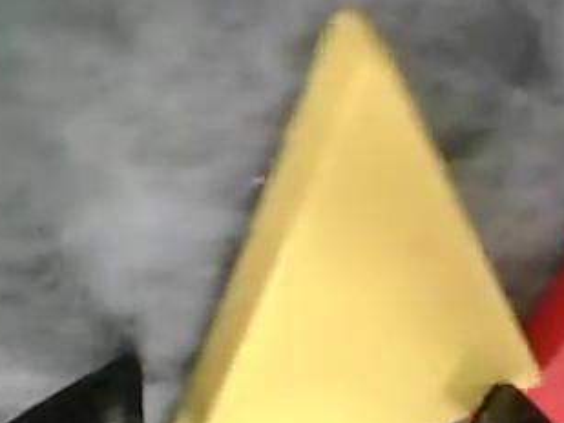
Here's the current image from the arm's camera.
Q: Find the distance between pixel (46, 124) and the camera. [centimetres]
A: Roughly 8.3 centimetres from the viewpoint.
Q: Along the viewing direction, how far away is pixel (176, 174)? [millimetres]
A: About 92 millimetres from the camera.
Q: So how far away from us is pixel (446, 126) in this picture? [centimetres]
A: The depth is 9.8 centimetres.
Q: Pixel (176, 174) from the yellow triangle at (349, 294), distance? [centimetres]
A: I'd say 2.7 centimetres.
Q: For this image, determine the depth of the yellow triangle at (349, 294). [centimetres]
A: Around 10.3 centimetres.
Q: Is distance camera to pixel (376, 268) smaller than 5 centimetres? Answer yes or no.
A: no
